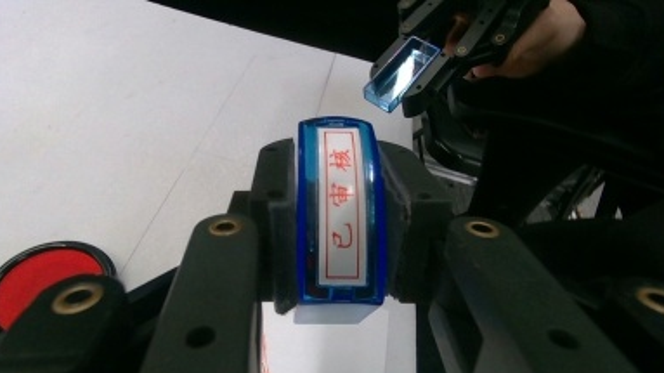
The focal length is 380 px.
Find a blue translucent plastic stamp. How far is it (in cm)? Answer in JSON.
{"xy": [340, 222], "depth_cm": 9.4}
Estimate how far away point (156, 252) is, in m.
0.26
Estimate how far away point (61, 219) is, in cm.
25.8
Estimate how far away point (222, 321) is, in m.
0.06
